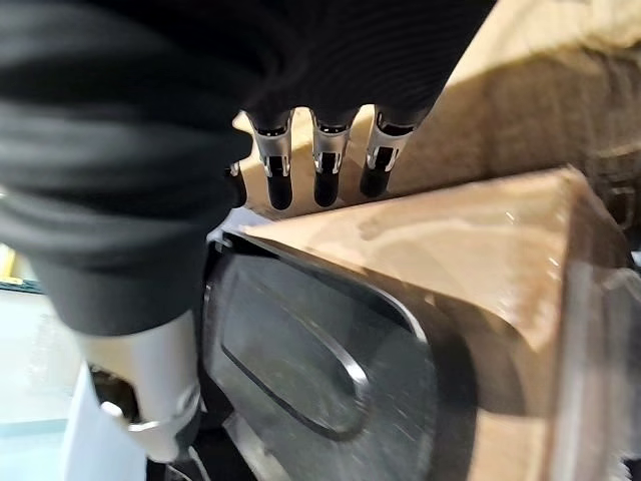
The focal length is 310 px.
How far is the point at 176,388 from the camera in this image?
72 mm

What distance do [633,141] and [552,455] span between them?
13.2 cm

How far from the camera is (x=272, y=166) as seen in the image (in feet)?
0.48

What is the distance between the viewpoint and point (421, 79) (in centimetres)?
7.5

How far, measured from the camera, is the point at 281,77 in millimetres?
63

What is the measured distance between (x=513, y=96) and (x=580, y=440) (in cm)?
13.8

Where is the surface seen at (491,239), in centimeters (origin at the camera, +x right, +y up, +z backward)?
(8.2, 0.7, -14.0)

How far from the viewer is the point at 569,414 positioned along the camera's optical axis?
4.48 inches

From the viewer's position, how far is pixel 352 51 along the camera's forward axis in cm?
6.3

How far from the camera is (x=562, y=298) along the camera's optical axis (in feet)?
0.39

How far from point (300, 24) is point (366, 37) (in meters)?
0.01

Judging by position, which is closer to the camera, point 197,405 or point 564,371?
point 197,405

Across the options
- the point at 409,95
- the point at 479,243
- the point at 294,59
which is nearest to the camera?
the point at 294,59

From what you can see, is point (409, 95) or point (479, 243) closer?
point (409, 95)

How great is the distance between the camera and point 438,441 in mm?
102

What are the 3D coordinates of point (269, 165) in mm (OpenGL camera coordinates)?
(-16, 42, -145)

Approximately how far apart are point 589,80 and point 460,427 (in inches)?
5.37

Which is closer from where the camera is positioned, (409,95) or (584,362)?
(409,95)

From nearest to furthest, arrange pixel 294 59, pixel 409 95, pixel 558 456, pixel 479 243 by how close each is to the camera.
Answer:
pixel 294 59
pixel 409 95
pixel 558 456
pixel 479 243

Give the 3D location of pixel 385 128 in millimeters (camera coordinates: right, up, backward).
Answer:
(28, 44, -110)

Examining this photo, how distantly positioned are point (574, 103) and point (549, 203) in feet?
0.14

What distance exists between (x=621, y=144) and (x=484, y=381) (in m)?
0.12

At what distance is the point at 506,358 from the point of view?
0.402 feet
